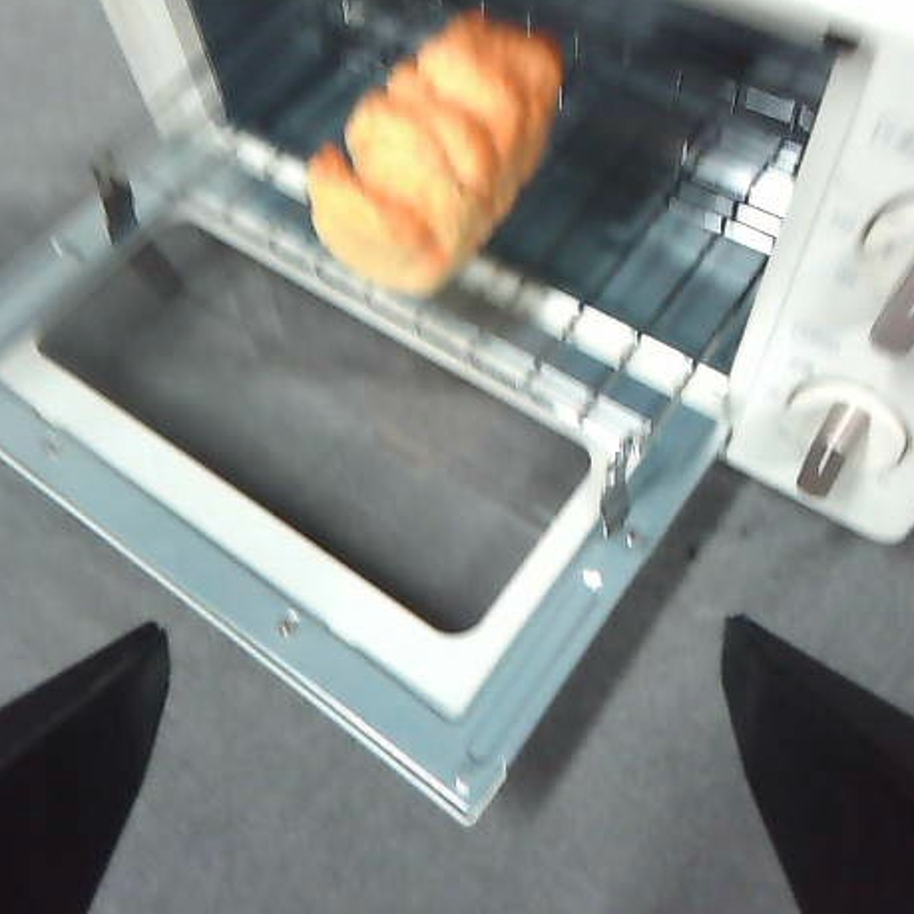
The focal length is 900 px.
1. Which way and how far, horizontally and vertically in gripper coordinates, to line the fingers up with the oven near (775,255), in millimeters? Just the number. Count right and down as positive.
(92, -27)
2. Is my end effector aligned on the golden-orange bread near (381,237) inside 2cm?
no
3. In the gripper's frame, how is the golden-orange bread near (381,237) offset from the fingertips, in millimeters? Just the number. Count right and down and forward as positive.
(-21, -25, 199)
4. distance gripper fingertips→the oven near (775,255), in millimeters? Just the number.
177
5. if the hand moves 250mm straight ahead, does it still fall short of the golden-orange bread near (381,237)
no
